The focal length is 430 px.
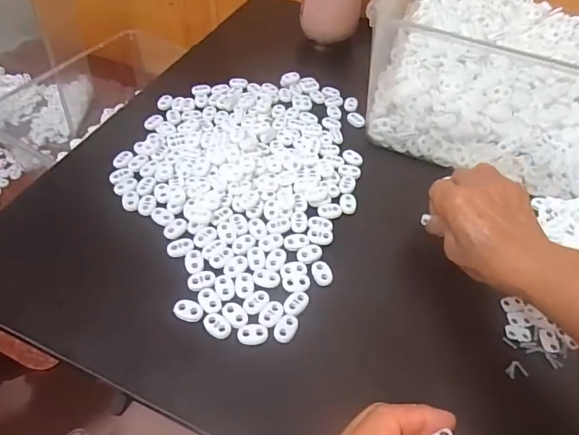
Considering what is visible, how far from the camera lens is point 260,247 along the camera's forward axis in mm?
375

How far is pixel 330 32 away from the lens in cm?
57.3

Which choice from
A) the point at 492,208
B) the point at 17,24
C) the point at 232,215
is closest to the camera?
the point at 492,208

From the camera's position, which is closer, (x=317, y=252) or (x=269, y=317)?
(x=269, y=317)

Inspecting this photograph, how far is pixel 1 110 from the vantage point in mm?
783

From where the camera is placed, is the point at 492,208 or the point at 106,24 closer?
the point at 492,208

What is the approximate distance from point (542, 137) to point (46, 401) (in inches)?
48.48

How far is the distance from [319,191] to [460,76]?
8.51 inches

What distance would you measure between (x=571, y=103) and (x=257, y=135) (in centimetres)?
35.6

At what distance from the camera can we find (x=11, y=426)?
104.3cm

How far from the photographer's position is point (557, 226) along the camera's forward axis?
405 millimetres

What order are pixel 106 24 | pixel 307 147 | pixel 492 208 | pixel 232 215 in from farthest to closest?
pixel 106 24 > pixel 307 147 > pixel 232 215 > pixel 492 208

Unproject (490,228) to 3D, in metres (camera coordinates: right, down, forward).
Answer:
(0.146, 0.008, 0.317)

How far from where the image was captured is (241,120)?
0.470m

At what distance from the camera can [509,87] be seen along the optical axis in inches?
19.19

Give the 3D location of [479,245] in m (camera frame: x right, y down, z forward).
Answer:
(0.137, 0.020, 0.315)

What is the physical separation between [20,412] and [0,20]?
0.938 metres

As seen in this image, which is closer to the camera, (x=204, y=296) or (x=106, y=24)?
(x=204, y=296)

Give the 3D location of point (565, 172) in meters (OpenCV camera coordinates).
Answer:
(0.283, -0.046, 0.451)

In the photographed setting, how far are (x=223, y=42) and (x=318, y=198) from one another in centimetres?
31.3

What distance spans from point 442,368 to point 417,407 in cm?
23.0

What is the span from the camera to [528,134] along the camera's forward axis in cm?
46.8

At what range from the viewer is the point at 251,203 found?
40.1cm
